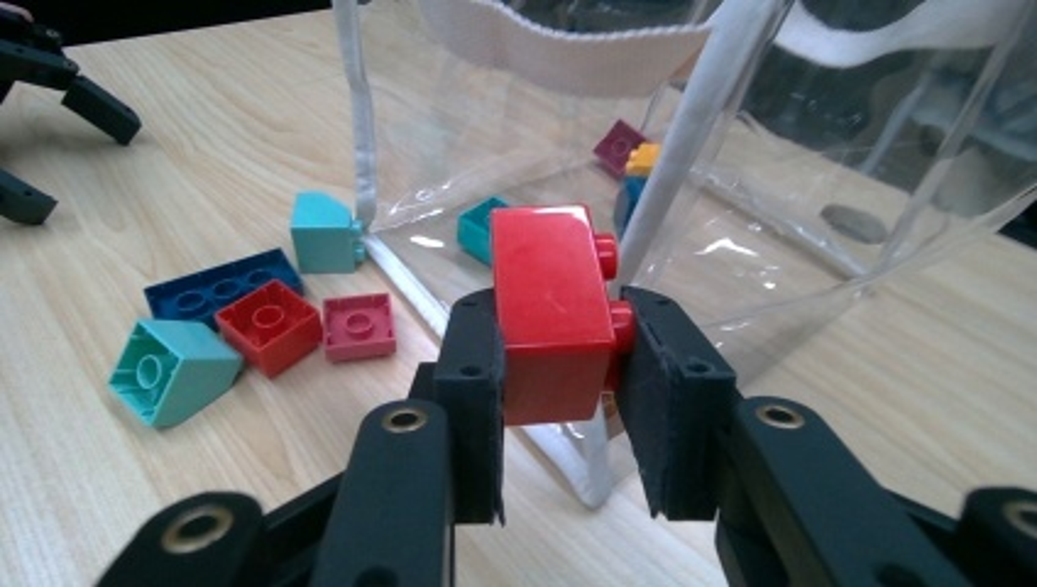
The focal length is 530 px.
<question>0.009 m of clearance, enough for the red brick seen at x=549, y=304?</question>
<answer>no</answer>
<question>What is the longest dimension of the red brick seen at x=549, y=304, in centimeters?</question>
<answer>4 cm</answer>
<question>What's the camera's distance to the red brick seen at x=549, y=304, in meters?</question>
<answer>0.09 m</answer>
